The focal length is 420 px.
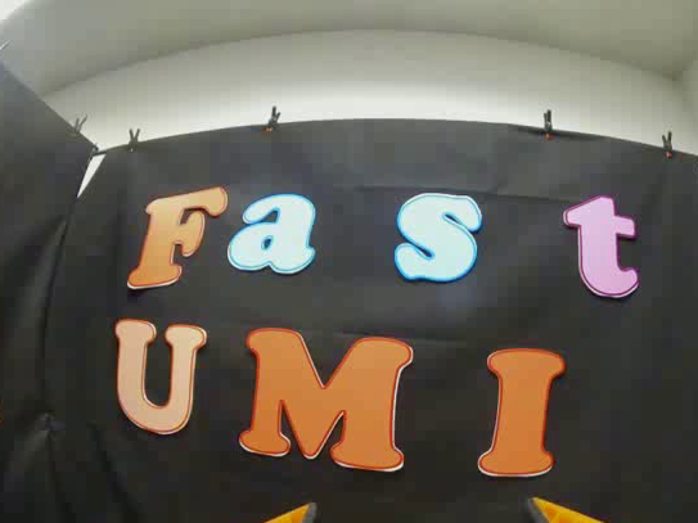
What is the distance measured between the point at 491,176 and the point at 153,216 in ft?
2.897

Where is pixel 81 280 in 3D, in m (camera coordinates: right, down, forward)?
(-0.763, 0.022, 0.987)

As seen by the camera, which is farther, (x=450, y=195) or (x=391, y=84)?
(x=391, y=84)

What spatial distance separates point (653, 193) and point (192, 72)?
85.19 inches

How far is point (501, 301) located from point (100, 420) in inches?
41.14

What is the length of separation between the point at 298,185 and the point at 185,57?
1.653 metres

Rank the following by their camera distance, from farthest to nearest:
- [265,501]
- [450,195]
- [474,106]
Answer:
[474,106], [450,195], [265,501]

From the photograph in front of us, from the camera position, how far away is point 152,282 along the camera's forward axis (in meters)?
0.930

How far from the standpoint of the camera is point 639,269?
2.660 ft

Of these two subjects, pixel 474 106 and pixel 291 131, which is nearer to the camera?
pixel 291 131

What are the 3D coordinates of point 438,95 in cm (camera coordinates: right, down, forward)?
(36.6, -86.6, 169.9)

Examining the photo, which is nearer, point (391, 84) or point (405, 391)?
point (405, 391)

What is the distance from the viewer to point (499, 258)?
34.46 inches

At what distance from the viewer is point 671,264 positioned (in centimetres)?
80.0

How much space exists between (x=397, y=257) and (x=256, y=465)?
60.7cm

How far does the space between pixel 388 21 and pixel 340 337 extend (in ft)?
6.924

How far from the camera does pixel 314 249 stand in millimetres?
946

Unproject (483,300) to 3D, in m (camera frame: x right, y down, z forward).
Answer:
(0.286, 0.089, 0.837)

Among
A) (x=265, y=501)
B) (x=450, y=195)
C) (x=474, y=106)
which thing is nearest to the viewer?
(x=265, y=501)

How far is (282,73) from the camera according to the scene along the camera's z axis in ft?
6.129

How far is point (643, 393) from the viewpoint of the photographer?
680mm

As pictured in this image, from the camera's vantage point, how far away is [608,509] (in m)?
0.586

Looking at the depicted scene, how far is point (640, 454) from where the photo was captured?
2.036 feet
